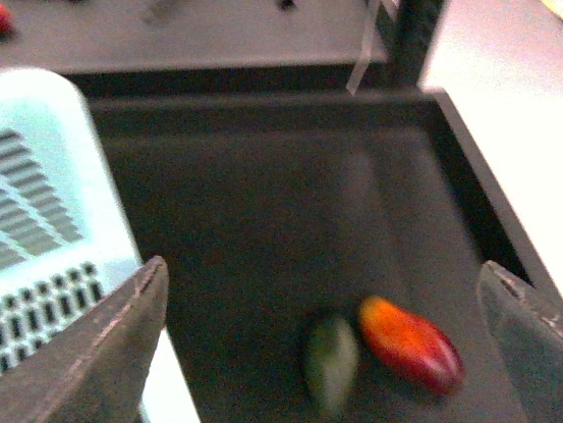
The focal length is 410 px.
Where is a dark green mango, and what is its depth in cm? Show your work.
Position in the image: (330, 365)
Edge pixels: (303, 365), (357, 365)
Size in pixels = 357 - 303 = 54 px
True size ≈ 5.6 cm
Depth = focal length × true size / size in pixels = 410 × 5.6 / 54 = 42.5 cm
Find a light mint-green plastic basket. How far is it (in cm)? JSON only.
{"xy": [24, 168], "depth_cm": 28.3}
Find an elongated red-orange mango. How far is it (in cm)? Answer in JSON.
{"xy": [411, 345], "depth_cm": 42.5}
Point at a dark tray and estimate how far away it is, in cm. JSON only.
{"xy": [249, 210], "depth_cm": 61.0}
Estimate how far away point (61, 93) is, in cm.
25.7
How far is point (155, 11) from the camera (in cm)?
101.0
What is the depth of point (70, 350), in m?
0.067
